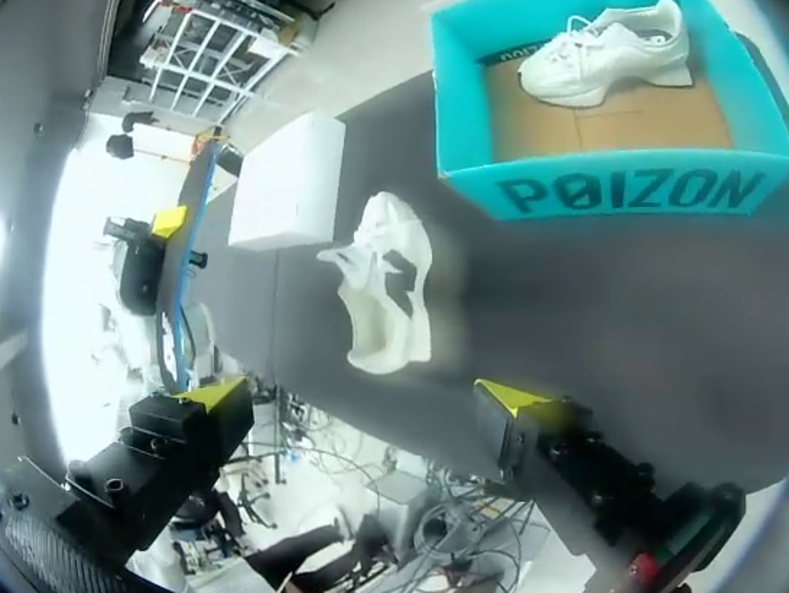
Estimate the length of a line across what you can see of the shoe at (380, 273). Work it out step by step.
True span ≈ 25.0 cm
Opposite edges: (363, 213), (406, 363)
Span in pixels = √((406 - 363)² + (363 - 213)²) = 156 px
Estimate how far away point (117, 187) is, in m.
3.24
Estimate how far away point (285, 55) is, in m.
3.11
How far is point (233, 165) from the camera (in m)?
1.28
